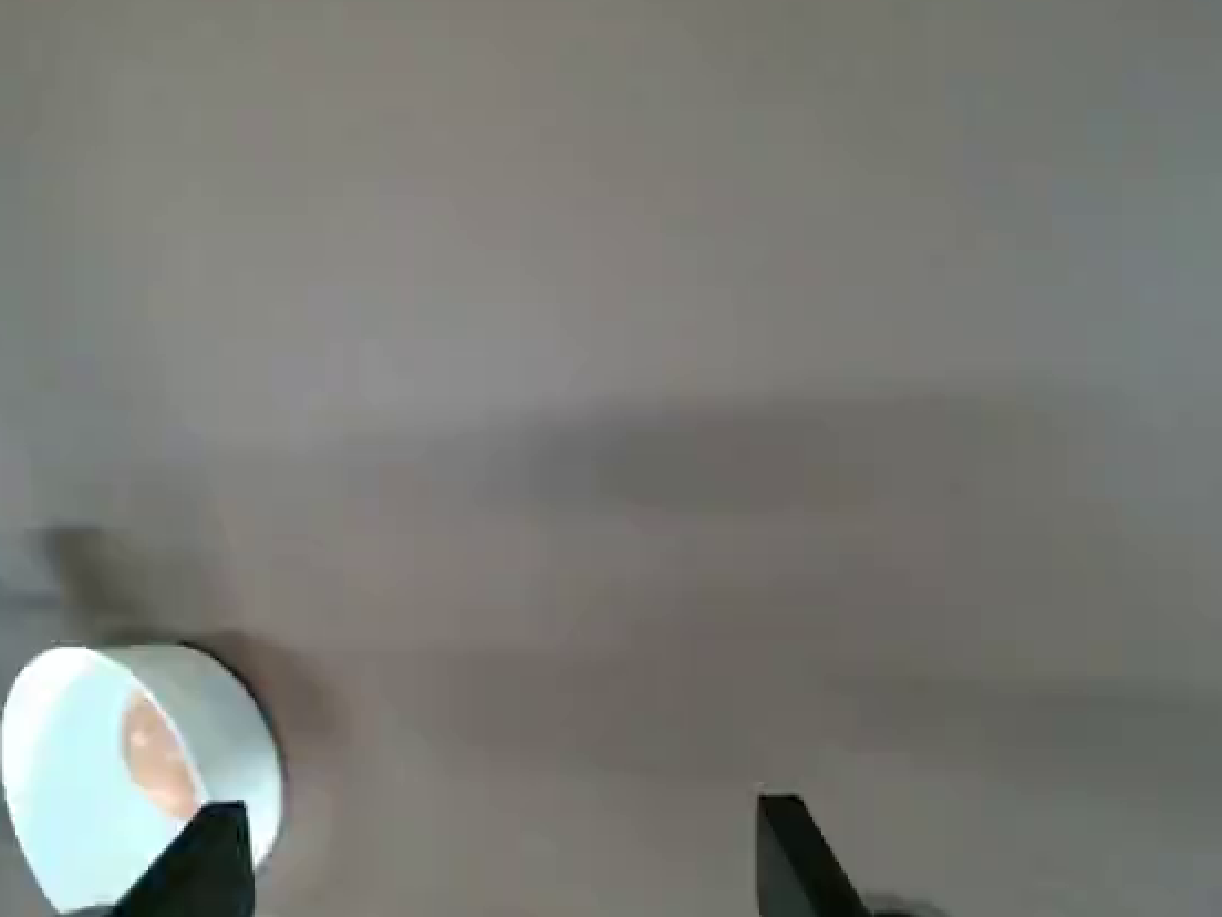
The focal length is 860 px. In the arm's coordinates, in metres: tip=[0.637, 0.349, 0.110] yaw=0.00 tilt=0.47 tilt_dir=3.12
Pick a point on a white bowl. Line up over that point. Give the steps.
White bowl: pixel (91, 829)
Going straight down, the gripper lands at: (705, 647)
Offset right in the image ≈ -0.274 m
Offset up in the image ≈ -0.112 m
Image right, in the arm's axes = (cos(yaw), sin(yaw)) = (cos(0.00), sin(0.00)) = (1.000, 0.000)
Image up, in the arm's axes = (-sin(yaw), cos(yaw)) = (0.000, 1.000)
Move = offset right × image right + offset up × image up = -0.274 × (1.000, 0.000) + (-0.112) × (0.000, 1.000) = (-0.274, -0.112) m
Goal = tip + move = (0.637, 0.349) + (-0.274, -0.112) = (0.363, 0.237) m
Length of the move = √((-0.274)² + (-0.112)²) = 0.296 m
Already lined up (within 0.02 m)? 0.296 ≥ 0.02, so no
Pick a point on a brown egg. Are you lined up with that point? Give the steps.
Brown egg: pixel (153, 758)
Going straight down, the gripper lands at: (705, 647)
Offset right in the image ≈ -0.247 m
Offset up in the image ≈ -0.079 m
Image right, in the arm's axes = (cos(yaw), sin(yaw)) = (cos(0.00), sin(0.00)) = (1.000, 0.000)
Image up, in the arm's axes = (-sin(yaw), cos(yaw)) = (0.000, 1.000)
Move = offset right × image right + offset up × image up = -0.247 × (1.000, 0.000) + (-0.079) × (0.000, 1.000) = (-0.247, -0.079) m
Goal = tip + move = (0.637, 0.349) + (-0.247, -0.079) = (0.390, 0.270) m
Length of the move = √((-0.247)² + (-0.079)²) = 0.259 m
Lined up (within 0.02 m)? 0.259 ≥ 0.02, so no
